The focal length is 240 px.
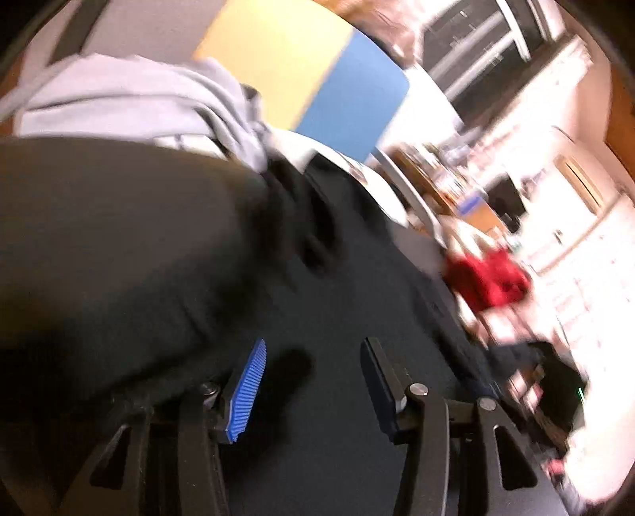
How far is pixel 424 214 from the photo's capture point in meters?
0.759

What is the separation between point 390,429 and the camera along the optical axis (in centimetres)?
6.7

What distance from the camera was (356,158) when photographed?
0.916m

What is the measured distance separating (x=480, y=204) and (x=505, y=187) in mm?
411

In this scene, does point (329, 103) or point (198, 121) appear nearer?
point (198, 121)

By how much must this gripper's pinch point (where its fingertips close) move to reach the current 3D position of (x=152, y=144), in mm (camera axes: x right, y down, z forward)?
(-173, -174, 62)

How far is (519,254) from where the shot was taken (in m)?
2.209

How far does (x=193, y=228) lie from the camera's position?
17.6cm

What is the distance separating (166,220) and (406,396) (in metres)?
0.195

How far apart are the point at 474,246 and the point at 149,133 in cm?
72.9

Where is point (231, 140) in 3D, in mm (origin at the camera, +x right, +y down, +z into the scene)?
(-184, -297, 464)

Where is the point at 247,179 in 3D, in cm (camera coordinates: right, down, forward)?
(-7.3, -10.3, 24.7)

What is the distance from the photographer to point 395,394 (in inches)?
2.90

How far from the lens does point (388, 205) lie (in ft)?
2.390

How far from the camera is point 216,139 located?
0.443 metres

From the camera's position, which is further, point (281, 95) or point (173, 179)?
point (281, 95)

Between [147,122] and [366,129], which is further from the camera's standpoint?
[366,129]

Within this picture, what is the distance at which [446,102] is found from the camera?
107.7 centimetres

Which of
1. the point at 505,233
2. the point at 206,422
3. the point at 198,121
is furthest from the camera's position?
the point at 505,233

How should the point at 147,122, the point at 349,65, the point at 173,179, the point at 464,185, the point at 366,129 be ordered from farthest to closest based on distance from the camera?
the point at 464,185 > the point at 366,129 > the point at 349,65 > the point at 147,122 > the point at 173,179

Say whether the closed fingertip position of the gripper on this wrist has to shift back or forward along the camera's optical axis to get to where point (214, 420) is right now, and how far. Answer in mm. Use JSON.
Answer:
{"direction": "back", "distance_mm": 67}

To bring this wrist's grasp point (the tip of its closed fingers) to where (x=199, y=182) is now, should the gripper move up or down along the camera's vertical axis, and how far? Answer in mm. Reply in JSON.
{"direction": "up", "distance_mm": 123}

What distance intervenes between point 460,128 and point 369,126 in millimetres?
1066

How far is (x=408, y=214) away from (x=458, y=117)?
1.153 metres

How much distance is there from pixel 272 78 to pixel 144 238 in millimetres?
698

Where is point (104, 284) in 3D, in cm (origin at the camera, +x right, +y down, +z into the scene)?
(-13.0, 0.7, 11.0)

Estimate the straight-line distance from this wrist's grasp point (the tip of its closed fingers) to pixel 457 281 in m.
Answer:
0.396
